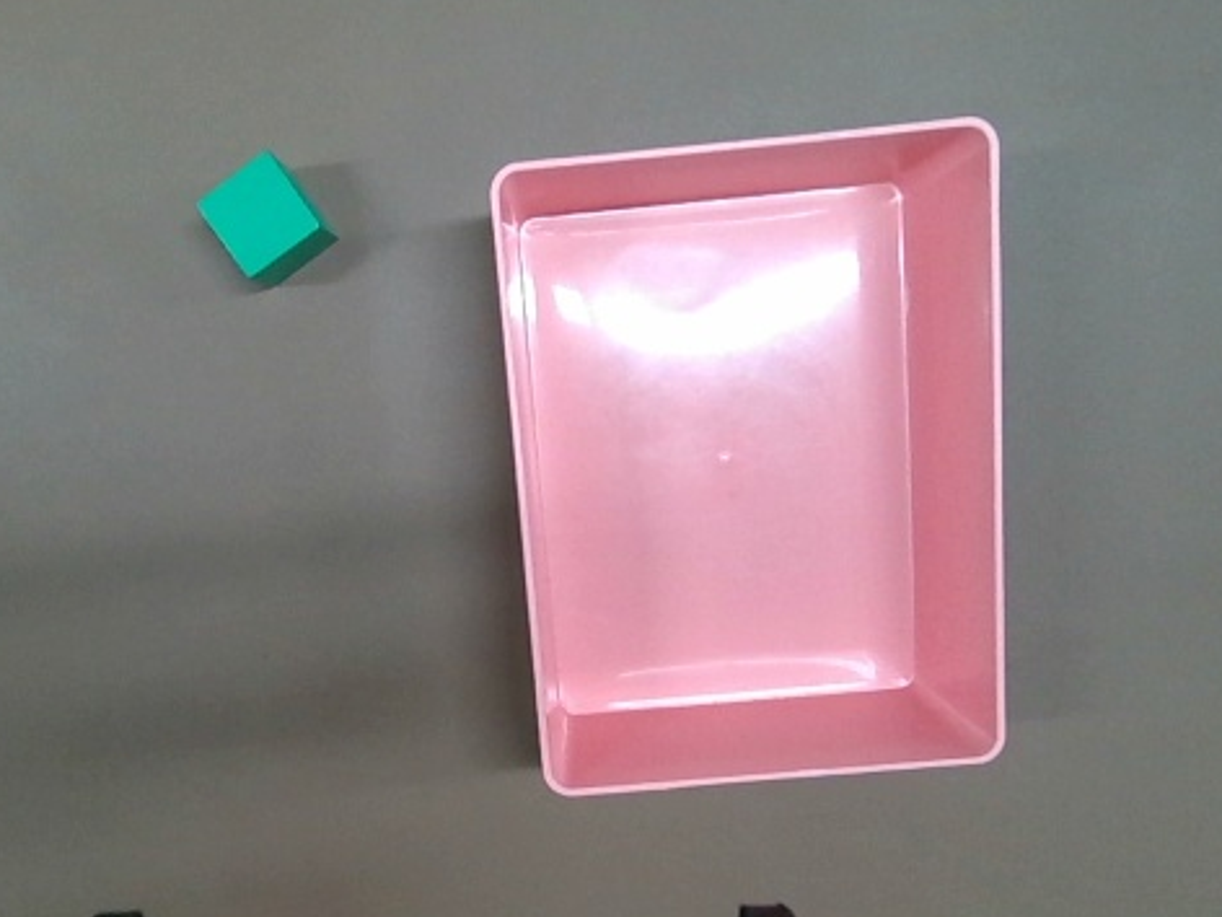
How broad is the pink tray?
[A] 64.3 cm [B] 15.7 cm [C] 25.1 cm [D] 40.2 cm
[C] 25.1 cm
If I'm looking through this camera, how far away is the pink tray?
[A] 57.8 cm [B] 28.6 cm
[A] 57.8 cm
